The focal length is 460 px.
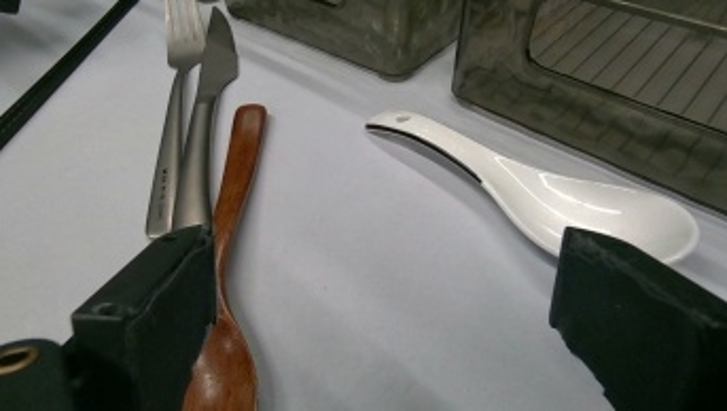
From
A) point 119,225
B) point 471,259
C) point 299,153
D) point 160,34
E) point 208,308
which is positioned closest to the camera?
point 208,308

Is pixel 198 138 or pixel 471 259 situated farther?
pixel 198 138

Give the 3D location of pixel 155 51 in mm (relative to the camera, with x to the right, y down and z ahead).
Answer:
(-130, -96, 283)

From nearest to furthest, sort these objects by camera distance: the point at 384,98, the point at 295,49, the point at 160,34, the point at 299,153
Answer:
the point at 299,153
the point at 384,98
the point at 295,49
the point at 160,34

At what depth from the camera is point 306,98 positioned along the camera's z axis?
9.33 inches

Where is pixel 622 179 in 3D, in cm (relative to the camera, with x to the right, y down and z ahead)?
(10.2, -1.0, 18.8)

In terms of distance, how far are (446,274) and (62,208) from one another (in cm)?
16.5

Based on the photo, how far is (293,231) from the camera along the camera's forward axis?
0.179 meters

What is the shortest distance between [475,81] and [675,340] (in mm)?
162

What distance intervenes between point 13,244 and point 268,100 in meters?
0.131

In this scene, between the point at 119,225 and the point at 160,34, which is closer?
the point at 119,225

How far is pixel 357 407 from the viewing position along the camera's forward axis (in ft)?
0.433

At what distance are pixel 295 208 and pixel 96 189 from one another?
0.309ft

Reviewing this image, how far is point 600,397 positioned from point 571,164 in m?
0.097

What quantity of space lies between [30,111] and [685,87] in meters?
0.327

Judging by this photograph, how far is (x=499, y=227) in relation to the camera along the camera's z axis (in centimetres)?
17.4

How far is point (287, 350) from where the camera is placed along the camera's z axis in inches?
5.74

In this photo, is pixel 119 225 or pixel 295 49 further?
pixel 295 49

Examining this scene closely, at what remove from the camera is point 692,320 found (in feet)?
0.211

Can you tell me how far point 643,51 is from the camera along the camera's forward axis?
22.8 cm

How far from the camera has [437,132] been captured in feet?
0.636

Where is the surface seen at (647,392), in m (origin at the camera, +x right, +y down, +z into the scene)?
(0.043, 0.029, 0.072)

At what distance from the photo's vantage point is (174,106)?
235 millimetres
